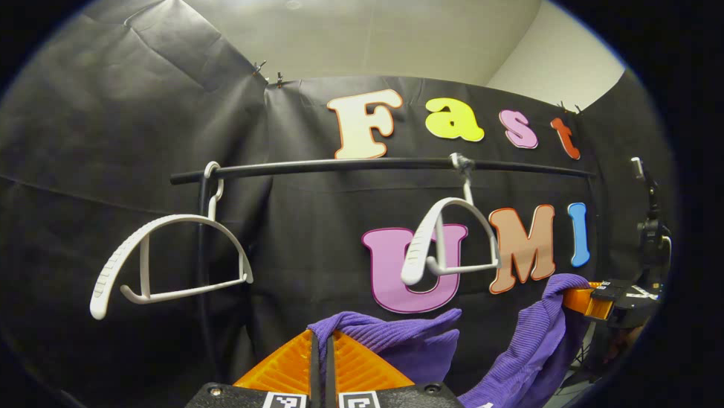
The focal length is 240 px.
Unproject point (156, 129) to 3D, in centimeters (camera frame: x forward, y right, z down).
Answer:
(28.7, -35.7, -16.4)

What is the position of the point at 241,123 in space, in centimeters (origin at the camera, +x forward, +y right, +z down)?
(59.6, -33.9, -27.7)

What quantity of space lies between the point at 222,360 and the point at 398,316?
48.3 centimetres

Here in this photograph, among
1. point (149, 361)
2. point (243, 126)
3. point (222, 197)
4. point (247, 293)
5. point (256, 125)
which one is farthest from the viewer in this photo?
point (256, 125)

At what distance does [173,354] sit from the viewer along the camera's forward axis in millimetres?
239

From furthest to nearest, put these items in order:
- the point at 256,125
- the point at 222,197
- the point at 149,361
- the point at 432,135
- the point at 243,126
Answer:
1. the point at 432,135
2. the point at 256,125
3. the point at 243,126
4. the point at 222,197
5. the point at 149,361

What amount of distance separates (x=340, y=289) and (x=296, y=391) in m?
0.559

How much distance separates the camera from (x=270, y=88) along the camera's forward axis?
868 millimetres

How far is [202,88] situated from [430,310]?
0.901 meters

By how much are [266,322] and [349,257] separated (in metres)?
0.310

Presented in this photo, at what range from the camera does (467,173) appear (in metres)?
0.329

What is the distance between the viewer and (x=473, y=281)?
0.607m

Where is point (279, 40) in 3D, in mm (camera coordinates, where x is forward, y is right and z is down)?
(1393, -573, -1512)

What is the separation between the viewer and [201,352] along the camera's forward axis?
302 mm

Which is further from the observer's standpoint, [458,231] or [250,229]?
[458,231]

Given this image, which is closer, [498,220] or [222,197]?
[222,197]

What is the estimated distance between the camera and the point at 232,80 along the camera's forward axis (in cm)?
56.2

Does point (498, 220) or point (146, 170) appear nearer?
point (146, 170)

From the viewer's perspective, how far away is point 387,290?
605mm

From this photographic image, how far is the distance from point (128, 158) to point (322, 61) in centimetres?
194.7

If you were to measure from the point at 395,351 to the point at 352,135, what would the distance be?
2.386 feet

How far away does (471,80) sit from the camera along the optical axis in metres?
1.832

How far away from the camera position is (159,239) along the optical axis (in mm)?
276
